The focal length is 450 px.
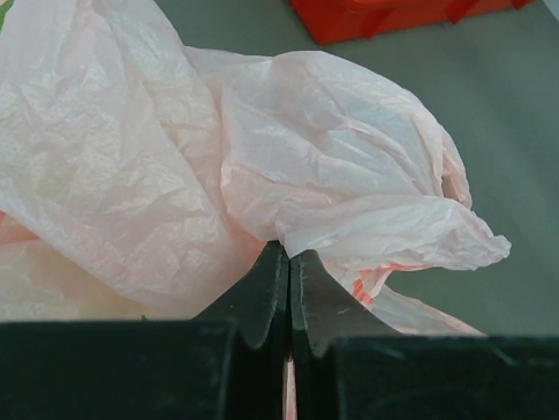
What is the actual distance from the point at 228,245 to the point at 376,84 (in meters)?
0.093

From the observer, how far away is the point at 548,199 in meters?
0.475

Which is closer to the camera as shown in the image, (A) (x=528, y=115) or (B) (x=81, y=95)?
(B) (x=81, y=95)

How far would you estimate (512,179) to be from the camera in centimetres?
46.6

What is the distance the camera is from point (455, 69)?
1.652 feet

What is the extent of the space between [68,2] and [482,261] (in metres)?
0.184

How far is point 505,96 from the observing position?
520 millimetres

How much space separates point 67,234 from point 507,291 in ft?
1.246

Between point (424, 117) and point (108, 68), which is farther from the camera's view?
point (424, 117)

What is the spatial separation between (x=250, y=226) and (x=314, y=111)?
0.057 m

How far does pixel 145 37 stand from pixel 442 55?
0.422 metres

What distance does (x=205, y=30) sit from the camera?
395 millimetres

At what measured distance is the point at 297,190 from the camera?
165 millimetres

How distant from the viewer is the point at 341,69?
0.191m

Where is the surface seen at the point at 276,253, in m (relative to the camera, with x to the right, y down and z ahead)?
(-0.001, 0.012, 0.128)

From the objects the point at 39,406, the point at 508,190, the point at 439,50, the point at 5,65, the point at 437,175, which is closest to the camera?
the point at 39,406

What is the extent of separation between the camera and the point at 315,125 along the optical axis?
0.180 metres

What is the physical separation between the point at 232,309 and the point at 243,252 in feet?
0.244

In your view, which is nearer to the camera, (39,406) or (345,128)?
(39,406)

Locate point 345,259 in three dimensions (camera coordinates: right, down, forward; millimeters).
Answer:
(22, 16, 152)

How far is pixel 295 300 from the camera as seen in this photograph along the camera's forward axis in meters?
0.096

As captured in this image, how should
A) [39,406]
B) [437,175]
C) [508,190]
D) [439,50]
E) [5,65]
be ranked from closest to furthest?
[39,406] → [5,65] → [437,175] → [508,190] → [439,50]

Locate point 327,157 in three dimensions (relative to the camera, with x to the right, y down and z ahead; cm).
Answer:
(1.9, -2.0, 17.1)
